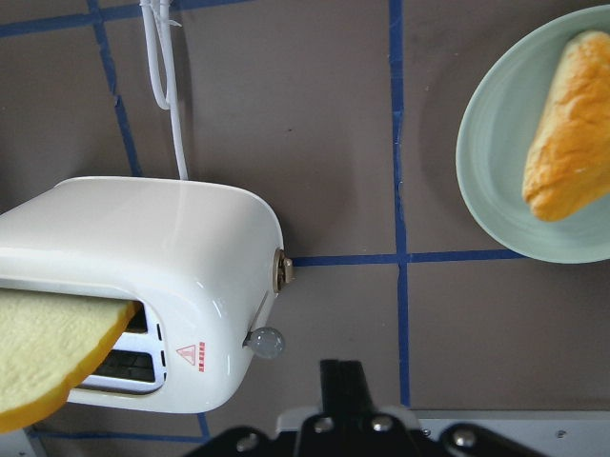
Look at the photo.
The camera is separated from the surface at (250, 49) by 0.37 metres.
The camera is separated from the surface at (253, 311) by 0.32 metres.
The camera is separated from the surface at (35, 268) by 0.28 metres.
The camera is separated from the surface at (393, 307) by 0.45 metres.
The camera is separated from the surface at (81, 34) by 0.38 metres.
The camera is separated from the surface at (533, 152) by 0.35 metres.
